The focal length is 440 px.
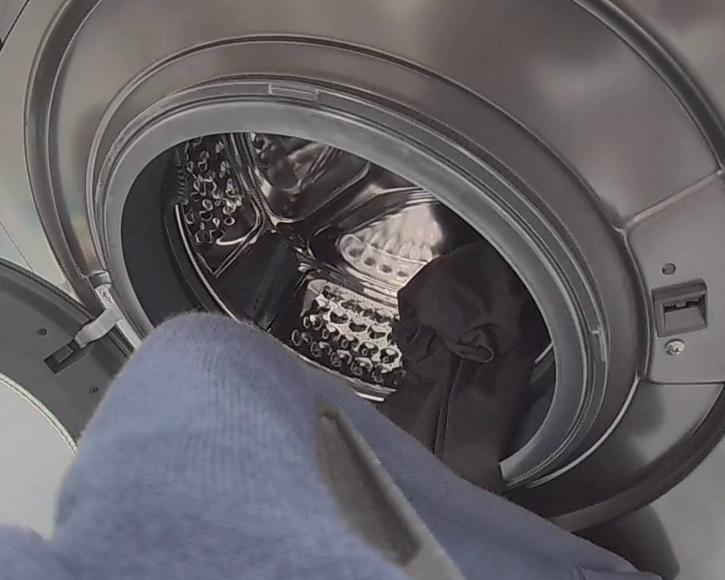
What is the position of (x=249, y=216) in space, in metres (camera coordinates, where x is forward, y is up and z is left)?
(0.592, 0.100, 0.156)

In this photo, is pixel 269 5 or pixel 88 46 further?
pixel 88 46

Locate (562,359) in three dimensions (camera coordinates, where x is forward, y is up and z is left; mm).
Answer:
(200, -34, -90)

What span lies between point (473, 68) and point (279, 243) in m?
0.478

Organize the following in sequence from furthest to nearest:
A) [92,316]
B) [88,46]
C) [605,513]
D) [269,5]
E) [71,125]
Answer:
[92,316] > [605,513] > [71,125] > [88,46] > [269,5]

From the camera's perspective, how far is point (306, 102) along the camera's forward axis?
15.4 centimetres

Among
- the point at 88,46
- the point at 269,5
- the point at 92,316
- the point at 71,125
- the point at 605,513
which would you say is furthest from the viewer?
the point at 92,316

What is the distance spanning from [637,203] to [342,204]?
0.430 metres

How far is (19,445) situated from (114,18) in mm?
355

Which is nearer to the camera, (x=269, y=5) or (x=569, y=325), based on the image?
(x=269, y=5)

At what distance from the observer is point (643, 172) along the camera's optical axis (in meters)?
0.136

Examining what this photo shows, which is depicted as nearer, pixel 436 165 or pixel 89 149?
pixel 436 165

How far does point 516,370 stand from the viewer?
315 mm

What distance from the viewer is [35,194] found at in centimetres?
27.3

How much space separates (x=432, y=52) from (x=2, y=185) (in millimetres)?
363

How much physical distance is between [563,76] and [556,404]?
16.1 cm

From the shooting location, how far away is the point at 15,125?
0.226 meters

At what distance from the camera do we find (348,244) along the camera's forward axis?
590 mm

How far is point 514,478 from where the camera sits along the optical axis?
0.279 meters

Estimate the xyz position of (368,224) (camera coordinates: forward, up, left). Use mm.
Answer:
(555, 82, -9)

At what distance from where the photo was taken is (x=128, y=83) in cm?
18.2

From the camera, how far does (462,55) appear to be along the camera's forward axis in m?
0.130

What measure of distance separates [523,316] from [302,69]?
266 millimetres
